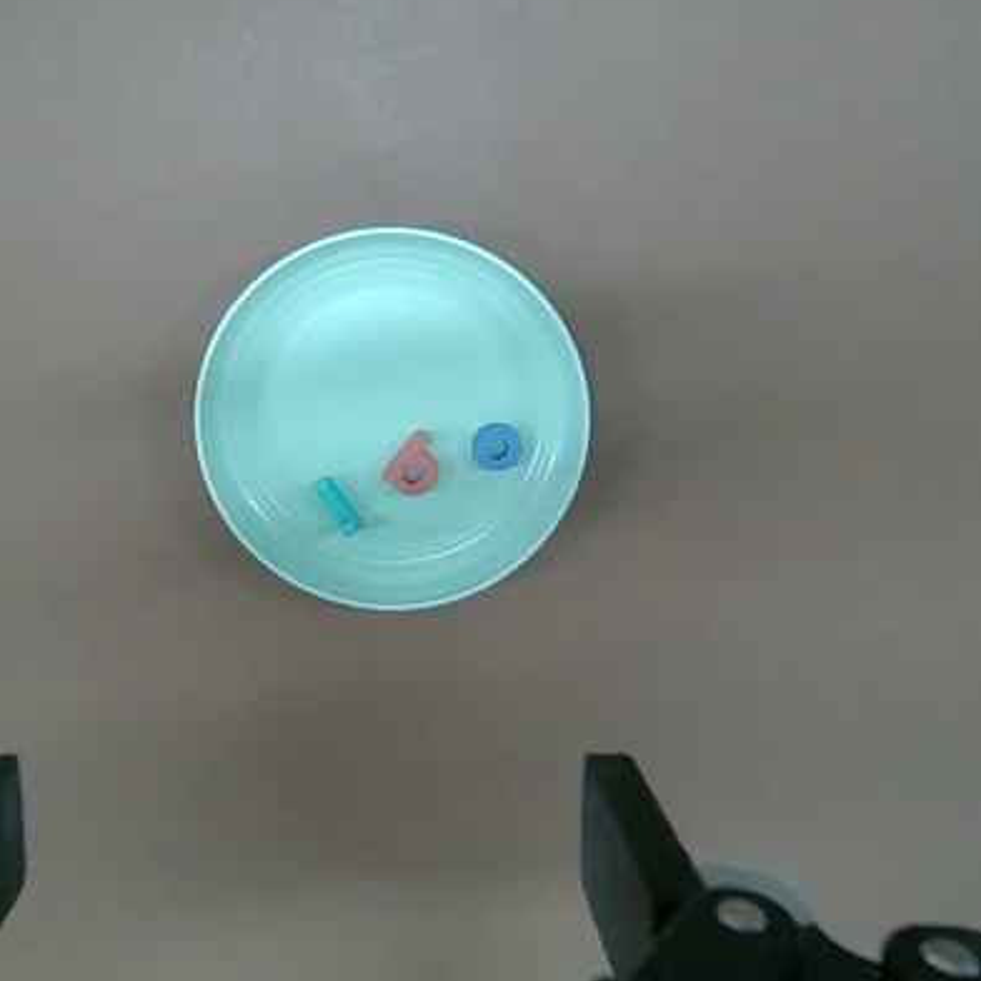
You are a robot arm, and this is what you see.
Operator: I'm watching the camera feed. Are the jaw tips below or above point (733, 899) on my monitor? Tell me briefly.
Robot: The jaw tips appear above point (733, 899) in the picture.
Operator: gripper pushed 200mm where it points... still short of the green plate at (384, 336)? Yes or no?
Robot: Yes
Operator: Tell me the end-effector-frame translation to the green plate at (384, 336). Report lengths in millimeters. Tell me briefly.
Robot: It's 19mm right, 71mm up and 342mm forward.
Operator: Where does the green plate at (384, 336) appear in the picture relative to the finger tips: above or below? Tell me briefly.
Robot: In the picture, the green plate at (384, 336) is above the finger tips.
